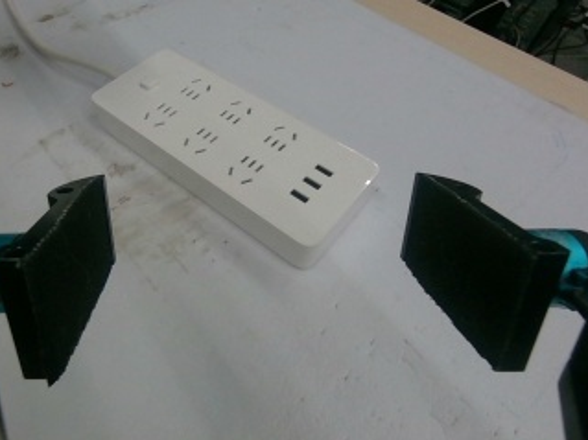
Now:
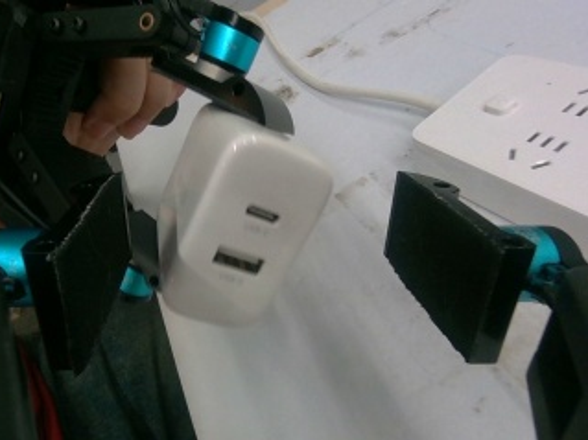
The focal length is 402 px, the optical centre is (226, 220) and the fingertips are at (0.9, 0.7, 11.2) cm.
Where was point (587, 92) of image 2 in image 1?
[195, 82]
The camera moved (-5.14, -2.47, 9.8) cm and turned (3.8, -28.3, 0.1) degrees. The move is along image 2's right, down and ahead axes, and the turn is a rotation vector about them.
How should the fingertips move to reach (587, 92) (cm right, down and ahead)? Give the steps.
In image 1: (195, 82)
Lens distortion: small
Corrected for the turn = (195, 82) rotated by (-3.8, 28.3, -0.1) degrees = (402, 101)
Shift in x = 402 - 587 = -185 px
Pixels from centre = 402 - 226 = 176 px
Depth = (focal length * move right - pixels from centre * move ahead) / shift = (402 * (-5.14) - 176 * 9.8) / (-185) = (-2066.28 - 1724.8) / (-185) = -3791.08 / (-185) = 20.5 cm
Right of the camera ~ 18.6 cm
Down from the camera ~ -6.6 cm
Offset = (right, down, depth) - fingertips = (18.6, -6.6, 20.5) - (0.9, 0.7, 11.2) = (17.7, -7.3, 9.3) cm
Between the fingers? no
